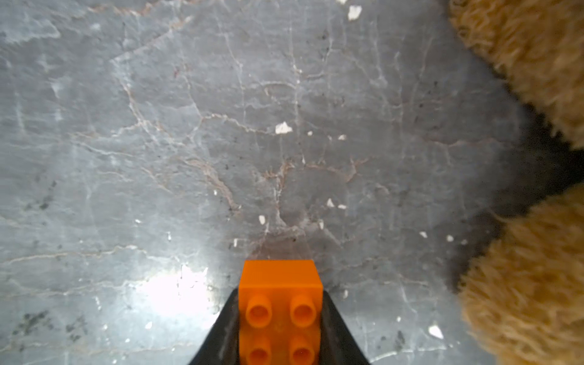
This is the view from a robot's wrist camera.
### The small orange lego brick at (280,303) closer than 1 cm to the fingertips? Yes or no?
no

